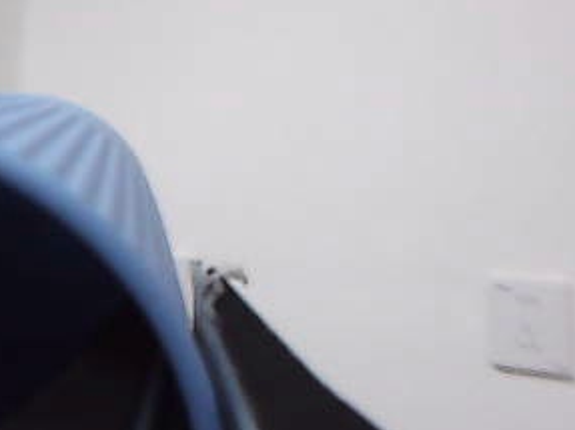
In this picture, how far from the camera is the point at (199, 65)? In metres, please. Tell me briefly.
The distance from the camera to the point at (199, 65) is 1.228 m.
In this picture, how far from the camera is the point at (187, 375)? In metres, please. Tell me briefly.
The distance from the camera to the point at (187, 375) is 0.096 m.
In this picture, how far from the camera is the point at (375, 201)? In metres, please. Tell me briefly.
The distance from the camera to the point at (375, 201) is 1.067 m.
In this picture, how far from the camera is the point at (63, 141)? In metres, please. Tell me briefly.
The distance from the camera to the point at (63, 141) is 0.145 m.
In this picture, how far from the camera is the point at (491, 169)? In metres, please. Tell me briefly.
The distance from the camera to the point at (491, 169) is 0.981 m.
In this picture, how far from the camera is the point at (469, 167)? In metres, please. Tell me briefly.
The distance from the camera to the point at (469, 167) is 0.997 m.
